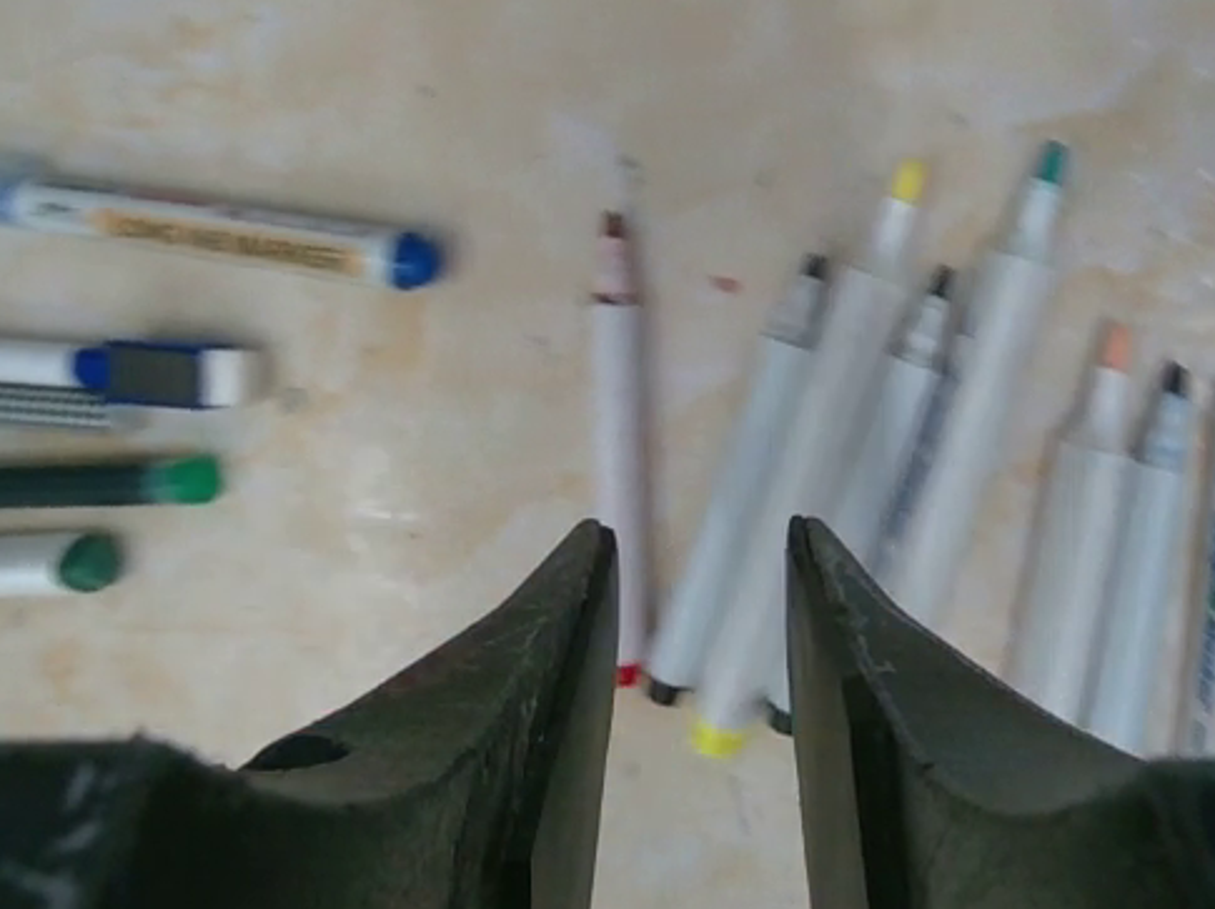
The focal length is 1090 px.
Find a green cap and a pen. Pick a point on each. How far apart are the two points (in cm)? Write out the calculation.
Green cap: pixel (93, 564), depth ≈ 22.6 cm
Pen: pixel (682, 637), depth ≈ 19.7 cm
Difference in the image plane ≈ 12.6 cm
Depth difference = 22.6 - 19.7 = 2.9 cm
Total distance = sqrt(difference in the image plane^2 + depth difference^2) = sqrt(12.6^2 + 2.9^2) = 12.9 cm
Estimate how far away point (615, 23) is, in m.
0.201
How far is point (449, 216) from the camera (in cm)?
21.0
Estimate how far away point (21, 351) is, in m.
0.228
